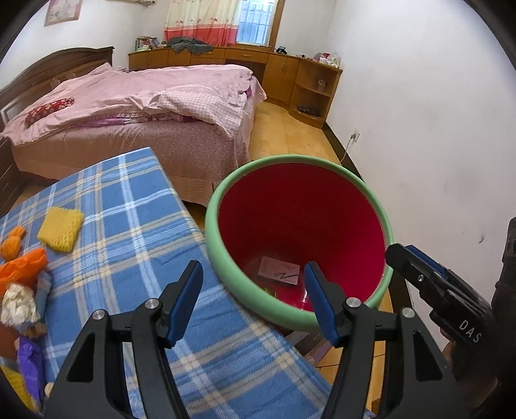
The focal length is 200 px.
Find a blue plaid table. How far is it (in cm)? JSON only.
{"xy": [129, 226], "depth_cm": 19.9}
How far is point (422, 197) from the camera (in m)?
0.695
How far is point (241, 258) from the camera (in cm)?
38.9
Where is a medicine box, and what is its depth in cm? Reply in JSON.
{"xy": [279, 271], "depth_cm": 41.2}
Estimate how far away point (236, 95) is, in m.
0.863
